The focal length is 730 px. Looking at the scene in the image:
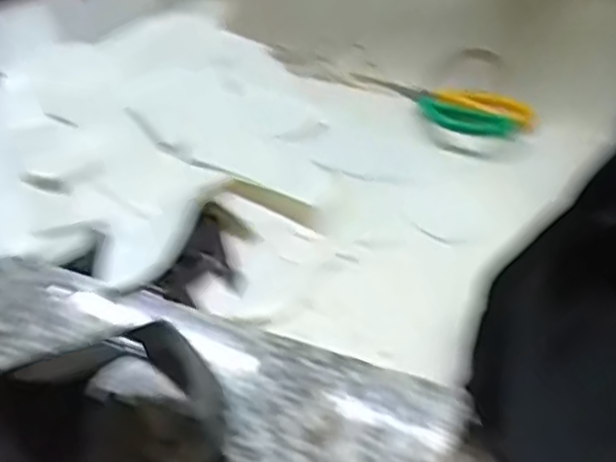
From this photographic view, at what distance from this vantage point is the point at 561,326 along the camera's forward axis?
438 mm

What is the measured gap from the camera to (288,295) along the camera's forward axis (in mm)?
521

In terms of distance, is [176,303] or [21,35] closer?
[176,303]

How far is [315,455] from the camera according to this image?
402 millimetres

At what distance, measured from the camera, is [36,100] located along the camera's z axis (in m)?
0.691

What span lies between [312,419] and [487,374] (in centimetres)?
10.8

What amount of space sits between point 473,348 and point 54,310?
0.907 feet

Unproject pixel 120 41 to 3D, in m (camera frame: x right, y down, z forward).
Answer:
(-0.177, -0.180, 0.726)

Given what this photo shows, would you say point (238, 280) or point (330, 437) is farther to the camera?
point (238, 280)

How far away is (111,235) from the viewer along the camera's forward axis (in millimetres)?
560

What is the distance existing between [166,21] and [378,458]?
47.8cm

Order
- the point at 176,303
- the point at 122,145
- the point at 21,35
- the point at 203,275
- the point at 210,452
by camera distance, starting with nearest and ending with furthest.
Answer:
the point at 210,452, the point at 176,303, the point at 203,275, the point at 122,145, the point at 21,35

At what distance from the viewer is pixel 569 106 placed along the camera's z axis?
25.92 inches

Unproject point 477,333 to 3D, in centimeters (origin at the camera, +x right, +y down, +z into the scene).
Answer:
(10.7, 6.4, 44.9)

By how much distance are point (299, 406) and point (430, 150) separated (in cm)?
29.4

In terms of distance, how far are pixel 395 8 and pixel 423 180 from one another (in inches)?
9.85

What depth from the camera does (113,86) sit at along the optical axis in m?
0.698

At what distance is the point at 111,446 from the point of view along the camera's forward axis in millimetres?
405

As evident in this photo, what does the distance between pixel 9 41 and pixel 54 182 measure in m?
0.206

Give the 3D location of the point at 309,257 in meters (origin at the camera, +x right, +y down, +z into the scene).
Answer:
(0.002, 0.020, 0.540)

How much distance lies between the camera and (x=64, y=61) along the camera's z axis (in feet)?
2.351

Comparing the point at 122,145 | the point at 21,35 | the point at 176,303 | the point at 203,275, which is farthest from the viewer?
the point at 21,35
